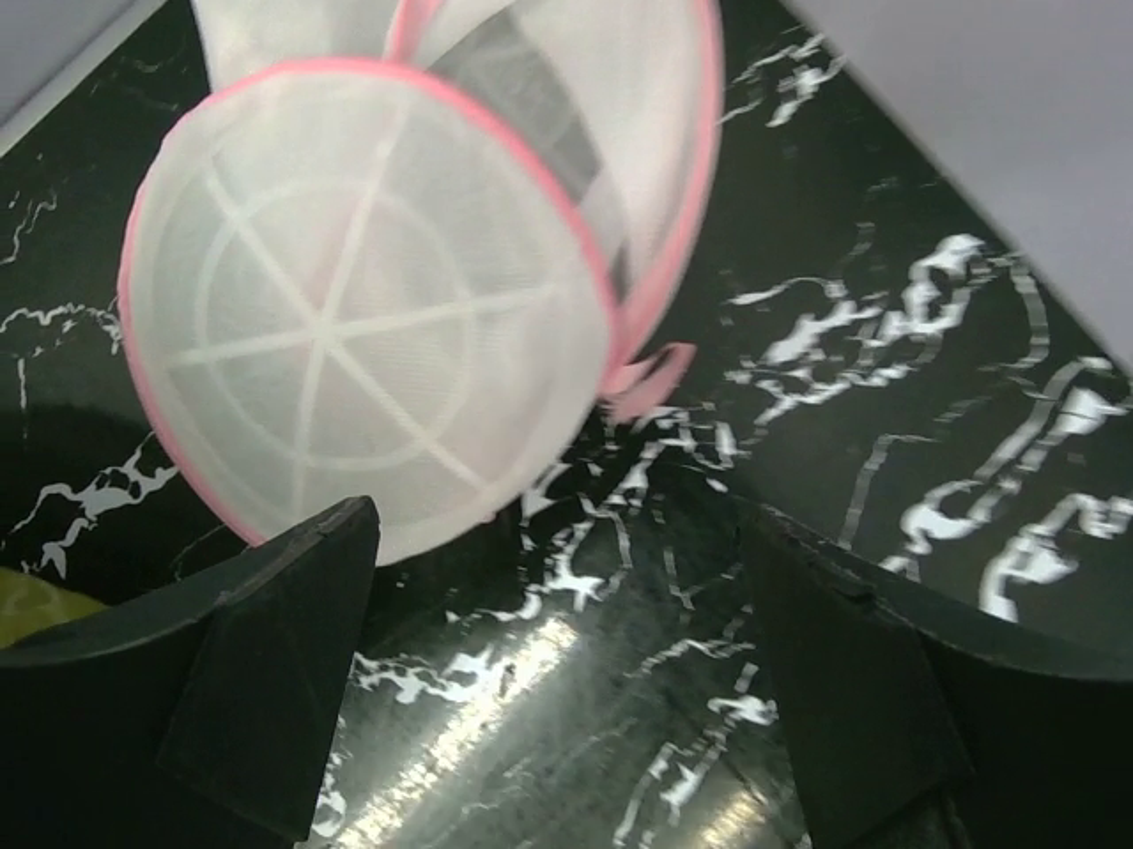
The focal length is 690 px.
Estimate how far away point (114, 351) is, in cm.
24.4
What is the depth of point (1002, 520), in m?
0.267
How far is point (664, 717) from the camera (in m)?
0.258
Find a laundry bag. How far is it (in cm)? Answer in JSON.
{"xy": [399, 264], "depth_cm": 20.3}
